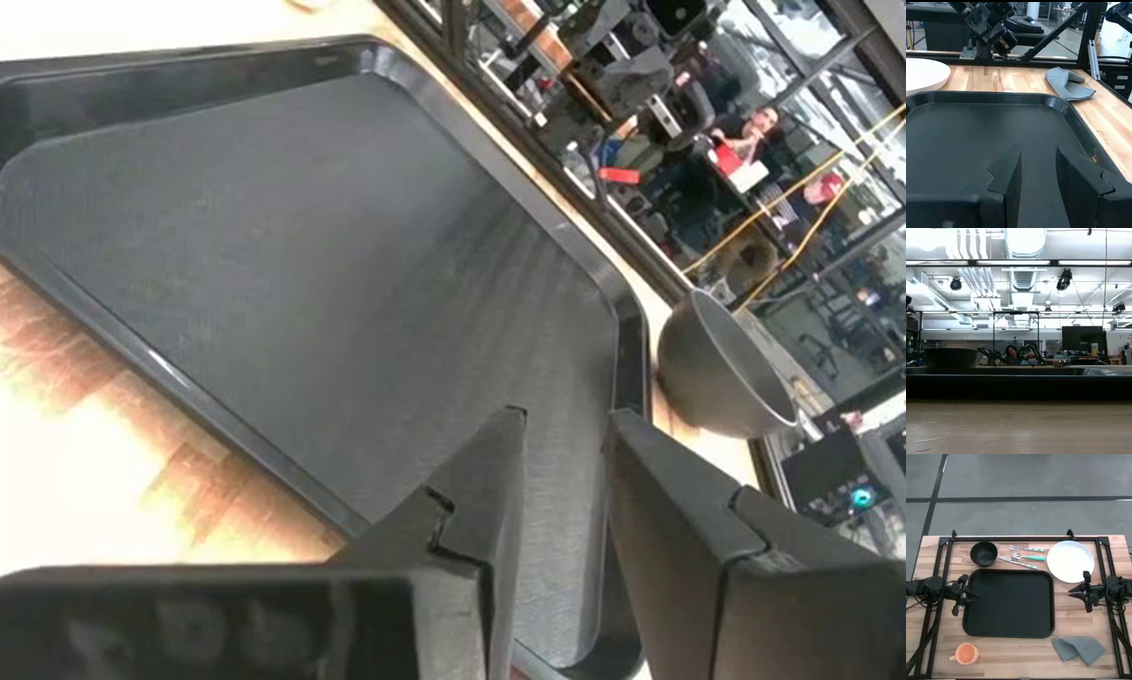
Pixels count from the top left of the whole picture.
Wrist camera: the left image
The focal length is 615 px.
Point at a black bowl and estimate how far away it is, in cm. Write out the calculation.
Position in the image: (728, 369)
Edge pixels: (669, 317), (760, 436)
Size in the image = √((760 - 669)² + (436 - 317)²) = 150 px
Real size ≈ 12.8 cm
Depth = focal length · real size / size in the image = 615 · 12.8 / 150 = 52.5 cm
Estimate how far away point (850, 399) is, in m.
3.335
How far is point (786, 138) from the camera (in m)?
3.025
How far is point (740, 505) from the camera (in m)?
0.070
